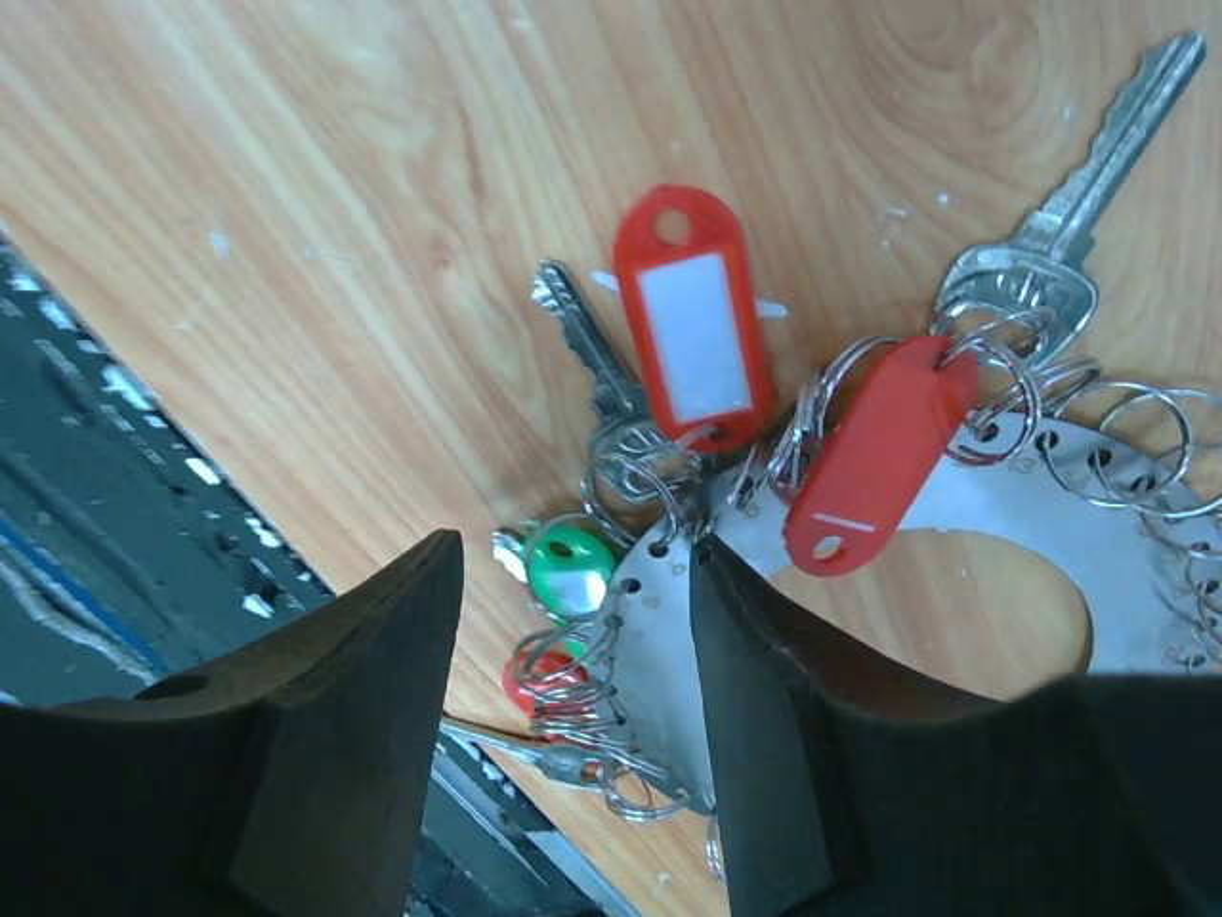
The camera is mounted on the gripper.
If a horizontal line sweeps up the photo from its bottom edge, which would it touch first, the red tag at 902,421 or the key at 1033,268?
the red tag
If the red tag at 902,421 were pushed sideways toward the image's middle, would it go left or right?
left
